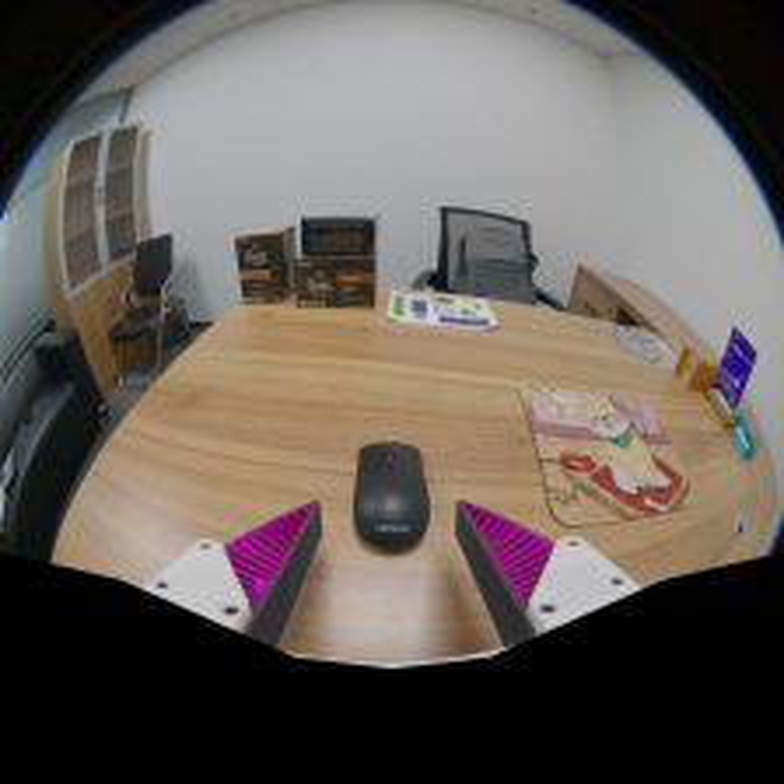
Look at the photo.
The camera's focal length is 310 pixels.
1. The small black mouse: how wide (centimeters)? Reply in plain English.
Something like 5.4 cm.
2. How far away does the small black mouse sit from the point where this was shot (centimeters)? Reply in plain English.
Approximately 22.2 cm.
